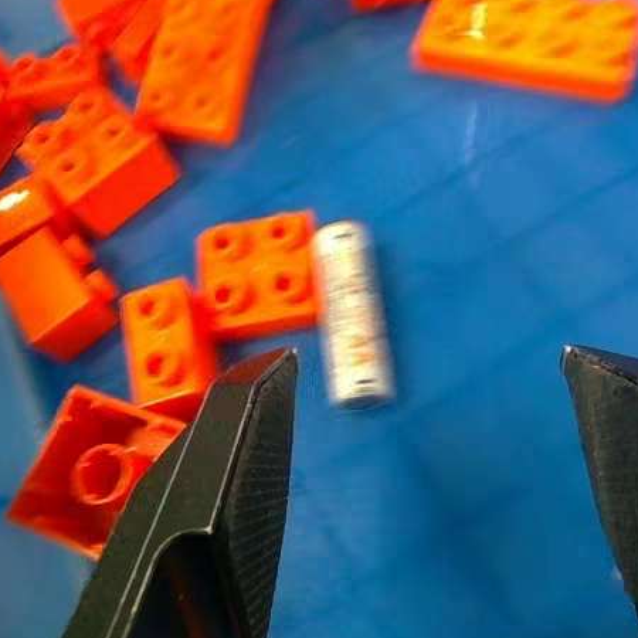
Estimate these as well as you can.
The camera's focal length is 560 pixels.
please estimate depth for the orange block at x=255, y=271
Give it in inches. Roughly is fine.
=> Around 6 inches.
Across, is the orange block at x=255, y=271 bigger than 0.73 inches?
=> yes
